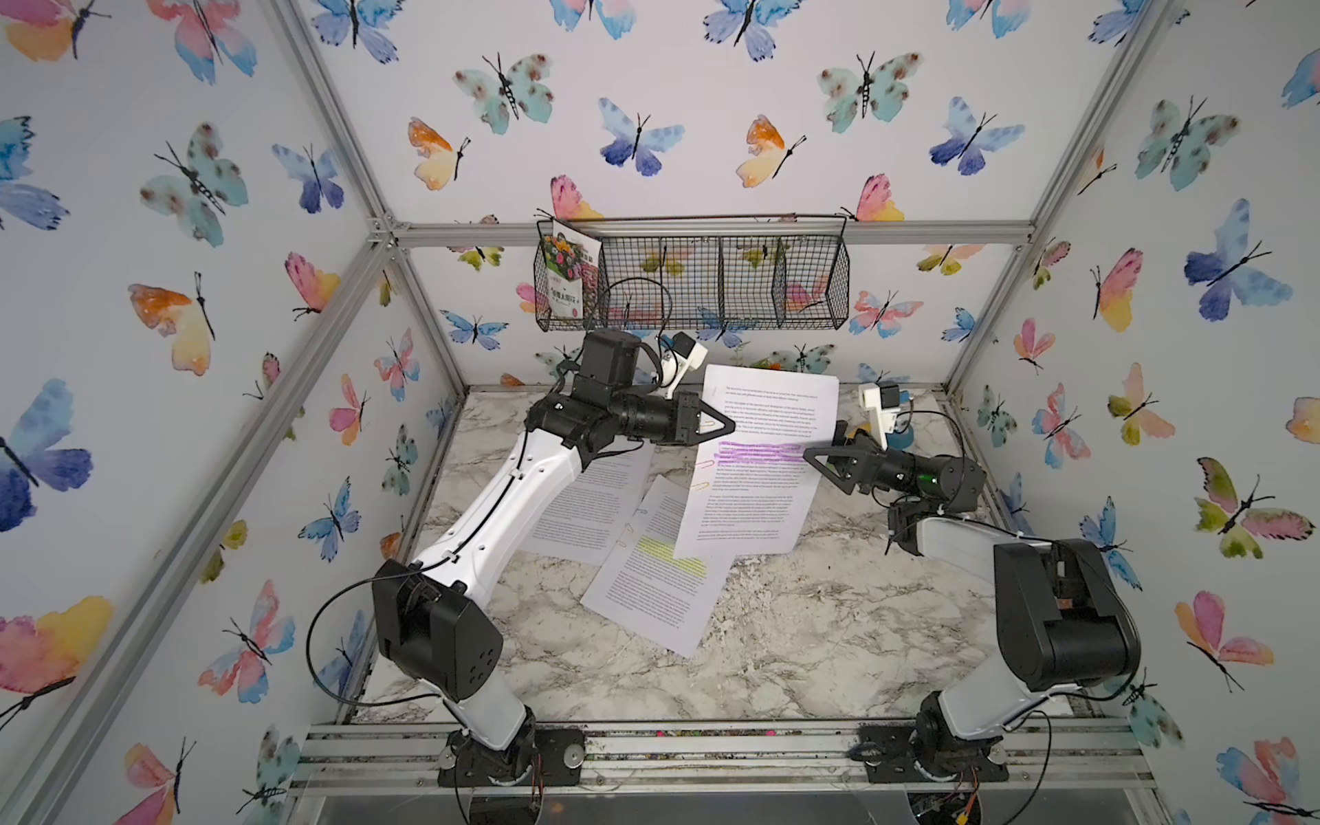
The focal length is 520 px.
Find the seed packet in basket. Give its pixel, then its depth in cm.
(568, 256), 89.6 cm
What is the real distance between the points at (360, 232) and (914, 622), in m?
1.180
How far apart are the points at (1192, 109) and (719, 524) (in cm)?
83.2
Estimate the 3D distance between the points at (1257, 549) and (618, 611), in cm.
84.4
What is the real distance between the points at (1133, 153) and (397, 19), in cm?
107.4
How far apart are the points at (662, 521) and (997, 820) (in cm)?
66.0
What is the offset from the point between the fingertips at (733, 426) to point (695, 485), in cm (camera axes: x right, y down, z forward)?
-5.1, 8.1, 0.7
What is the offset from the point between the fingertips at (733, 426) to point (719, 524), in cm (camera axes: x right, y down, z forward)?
-1.4, 14.3, 5.9
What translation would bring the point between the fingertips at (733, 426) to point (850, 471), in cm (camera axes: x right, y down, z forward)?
15.0, 6.0, -3.3
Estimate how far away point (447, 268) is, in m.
1.021
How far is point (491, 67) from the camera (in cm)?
77.4
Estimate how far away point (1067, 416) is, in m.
0.901
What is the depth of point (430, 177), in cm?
89.3
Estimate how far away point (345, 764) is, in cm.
75.7
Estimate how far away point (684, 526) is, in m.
0.745
